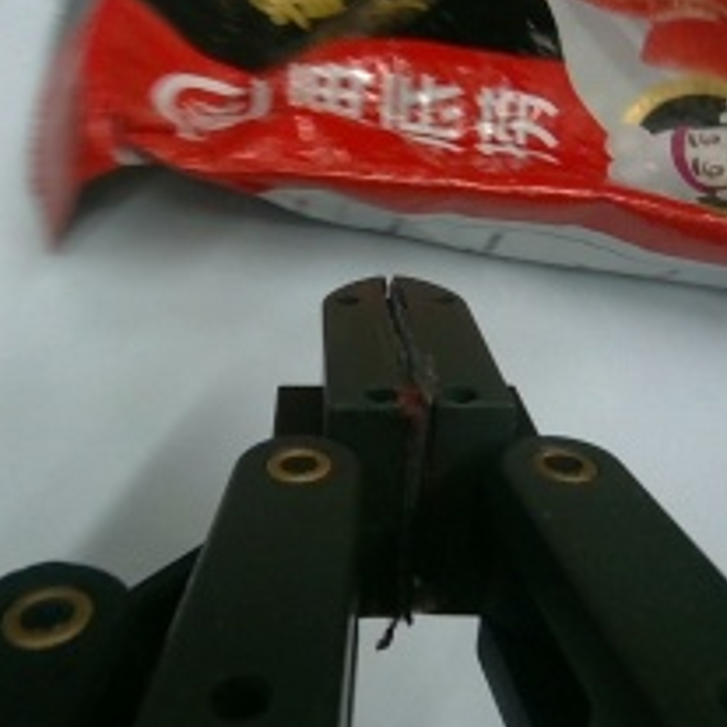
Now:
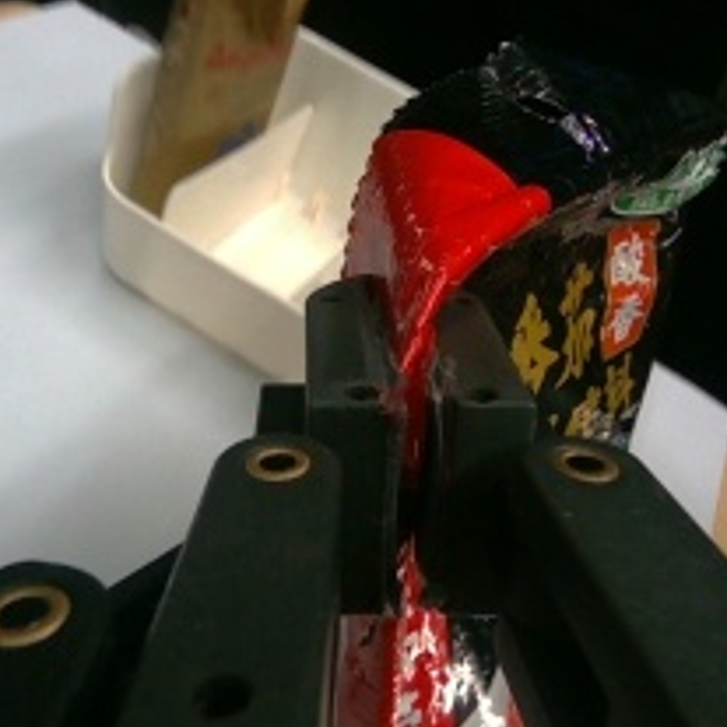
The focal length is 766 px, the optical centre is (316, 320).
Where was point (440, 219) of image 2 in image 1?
moved
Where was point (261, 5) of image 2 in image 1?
out of view
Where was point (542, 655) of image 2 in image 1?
on the gripper
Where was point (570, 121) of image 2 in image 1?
out of view
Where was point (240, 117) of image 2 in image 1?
out of view
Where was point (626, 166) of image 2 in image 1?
moved
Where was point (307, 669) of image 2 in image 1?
on the gripper
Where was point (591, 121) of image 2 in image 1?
moved
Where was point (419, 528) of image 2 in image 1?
on the gripper
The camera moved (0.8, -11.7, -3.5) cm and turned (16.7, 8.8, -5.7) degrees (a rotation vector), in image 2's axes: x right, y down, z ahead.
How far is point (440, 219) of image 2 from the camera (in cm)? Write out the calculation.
Same point in image 1: it moved, so can't triangulate
Depth by eye: about 9.7 cm
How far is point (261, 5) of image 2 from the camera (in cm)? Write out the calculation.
Same point in image 1: out of view, so can't triangulate
Depth by eye: about 31.4 cm
